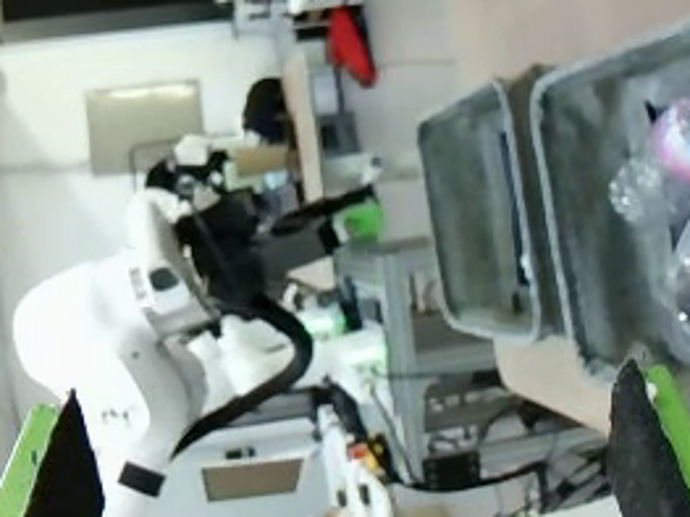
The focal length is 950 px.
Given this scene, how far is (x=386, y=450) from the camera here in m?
2.52

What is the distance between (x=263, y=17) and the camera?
568.1 centimetres

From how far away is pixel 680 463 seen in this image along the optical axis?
4.60 inches

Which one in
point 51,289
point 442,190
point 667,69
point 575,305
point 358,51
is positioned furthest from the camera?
point 358,51

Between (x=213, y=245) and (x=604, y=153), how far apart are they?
1.050ft

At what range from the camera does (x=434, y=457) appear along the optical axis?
96.01 inches

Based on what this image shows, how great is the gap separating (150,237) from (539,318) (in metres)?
0.32

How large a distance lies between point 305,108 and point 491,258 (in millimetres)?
1518

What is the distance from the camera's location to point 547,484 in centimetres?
262.9

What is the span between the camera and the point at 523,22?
89.4 centimetres

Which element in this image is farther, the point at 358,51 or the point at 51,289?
the point at 358,51

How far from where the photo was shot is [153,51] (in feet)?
18.75

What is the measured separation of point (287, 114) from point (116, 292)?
1.89 m

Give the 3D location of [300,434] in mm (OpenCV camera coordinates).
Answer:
(-148, 594, 3214)

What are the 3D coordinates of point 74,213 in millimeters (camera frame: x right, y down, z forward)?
(-1645, -254, 5724)

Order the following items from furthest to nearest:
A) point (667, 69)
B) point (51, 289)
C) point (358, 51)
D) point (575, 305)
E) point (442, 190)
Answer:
point (358, 51) > point (442, 190) > point (51, 289) > point (575, 305) > point (667, 69)

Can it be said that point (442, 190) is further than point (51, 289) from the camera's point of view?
Yes

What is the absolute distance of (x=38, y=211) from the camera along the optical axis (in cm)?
568.6

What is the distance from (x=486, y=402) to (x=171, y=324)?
2067 millimetres

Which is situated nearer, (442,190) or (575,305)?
(575,305)

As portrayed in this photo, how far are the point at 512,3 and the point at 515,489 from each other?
1951 millimetres

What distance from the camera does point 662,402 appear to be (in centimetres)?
12.8

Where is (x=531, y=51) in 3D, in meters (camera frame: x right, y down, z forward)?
(0.177, -0.194, 0.886)
